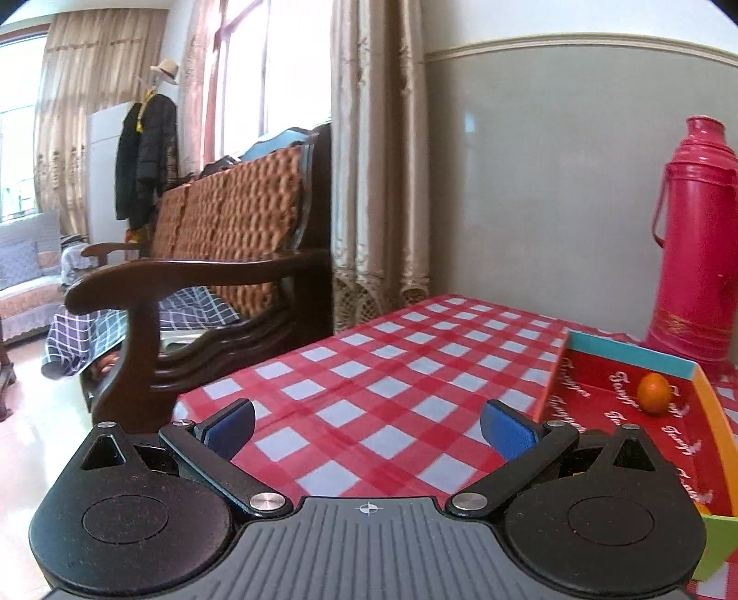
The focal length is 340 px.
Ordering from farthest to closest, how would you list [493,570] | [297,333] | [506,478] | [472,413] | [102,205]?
1. [102,205]
2. [297,333]
3. [472,413]
4. [506,478]
5. [493,570]

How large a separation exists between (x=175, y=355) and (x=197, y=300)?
40.5 centimetres

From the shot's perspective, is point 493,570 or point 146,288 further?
point 146,288

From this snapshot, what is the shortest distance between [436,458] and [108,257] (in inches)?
81.93

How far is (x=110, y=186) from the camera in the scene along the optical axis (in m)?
1.97

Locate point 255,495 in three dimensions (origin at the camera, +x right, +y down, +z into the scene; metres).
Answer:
(-0.023, 0.036, 0.062)

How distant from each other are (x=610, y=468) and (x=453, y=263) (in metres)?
0.66

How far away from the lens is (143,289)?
48.5 cm

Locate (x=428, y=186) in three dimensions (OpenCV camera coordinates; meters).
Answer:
(0.119, -0.263, 0.641)

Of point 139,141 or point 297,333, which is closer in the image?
point 297,333

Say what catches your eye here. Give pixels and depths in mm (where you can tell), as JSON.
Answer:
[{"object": "dark wooden bench", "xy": [208, 276], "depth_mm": 571}, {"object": "box", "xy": [711, 406]}]

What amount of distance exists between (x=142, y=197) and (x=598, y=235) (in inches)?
85.64

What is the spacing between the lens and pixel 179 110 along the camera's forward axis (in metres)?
1.50

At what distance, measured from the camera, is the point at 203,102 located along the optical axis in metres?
1.42

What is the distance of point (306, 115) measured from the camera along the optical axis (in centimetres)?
104.5

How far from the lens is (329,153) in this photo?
730 mm

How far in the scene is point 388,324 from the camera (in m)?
0.50

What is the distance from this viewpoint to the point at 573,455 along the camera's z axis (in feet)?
0.26
